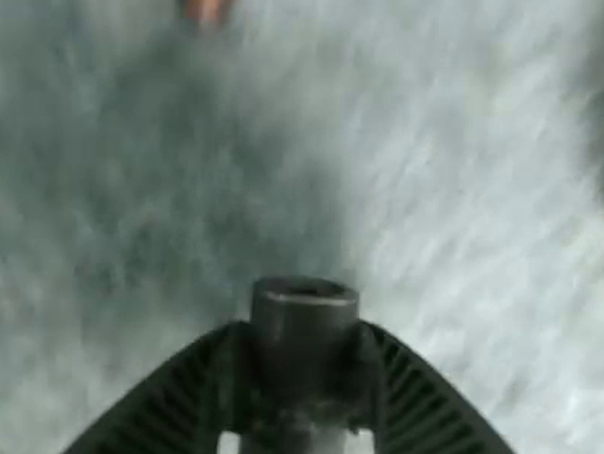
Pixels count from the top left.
i need the depth for the point at (159,54)
I need it in cm. Round it. Don't use digits. Fourteen centimetres
The point at (542,145) — depth, in cm? Round it. Don't use digits. Fourteen centimetres
Work out how far the point at (230,249) is from the camera's viewpoint. I need it in cm. Round it. Don't use digits. Fourteen centimetres
From the camera's point of view, is the point at (597,12) more than 5.8 centimetres away? Reply YES or NO. YES
please estimate depth for the point at (55,289)
I need it in cm. Round it. Don't use digits. Fourteen centimetres
Tell me the distance from the viewpoint to the point at (506,150). I need it in cm. Round it. Don't use digits. Fourteen centimetres
